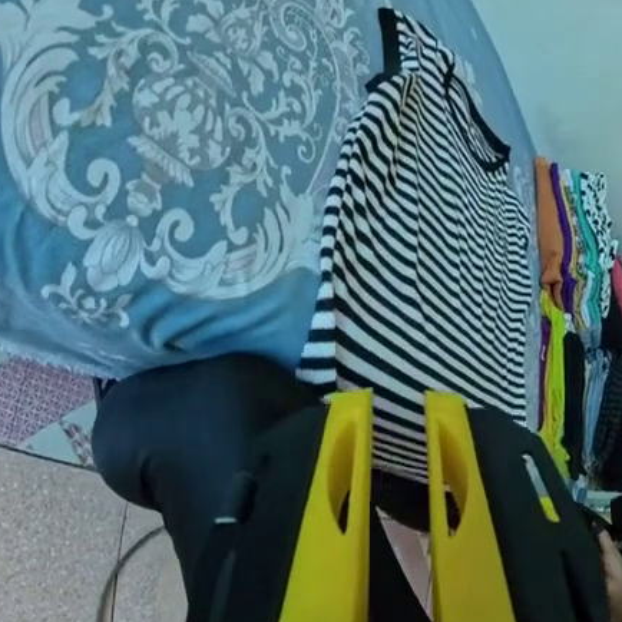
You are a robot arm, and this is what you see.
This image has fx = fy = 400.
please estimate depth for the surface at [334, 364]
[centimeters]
45.7
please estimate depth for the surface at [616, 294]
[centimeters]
179.7
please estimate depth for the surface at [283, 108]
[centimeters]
50.8
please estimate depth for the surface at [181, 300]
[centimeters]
38.2
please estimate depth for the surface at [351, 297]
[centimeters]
51.9
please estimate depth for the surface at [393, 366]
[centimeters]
57.1
